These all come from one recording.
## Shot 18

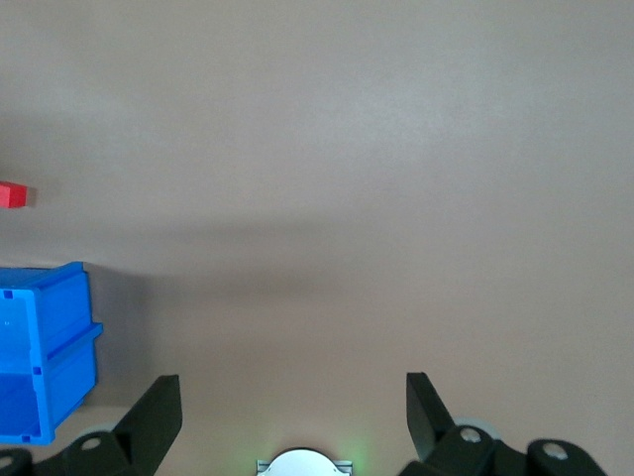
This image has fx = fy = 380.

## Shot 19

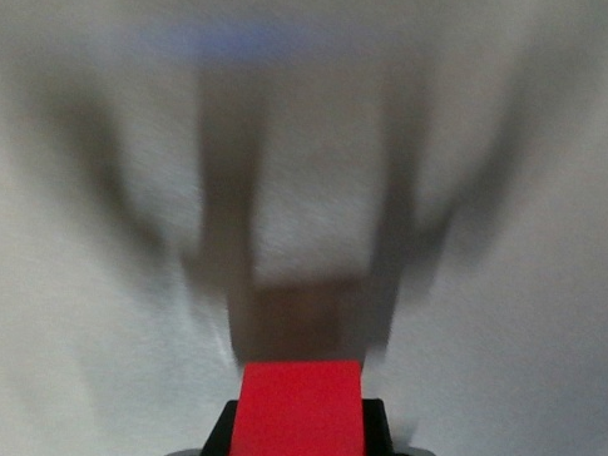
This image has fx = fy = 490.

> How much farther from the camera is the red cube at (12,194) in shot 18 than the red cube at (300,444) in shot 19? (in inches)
19.8 in.
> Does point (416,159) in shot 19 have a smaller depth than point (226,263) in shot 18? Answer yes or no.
Yes.
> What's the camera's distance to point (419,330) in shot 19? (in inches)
Approximately 6.9 in.
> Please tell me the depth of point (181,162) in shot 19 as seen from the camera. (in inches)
Approximately 5.2 in.
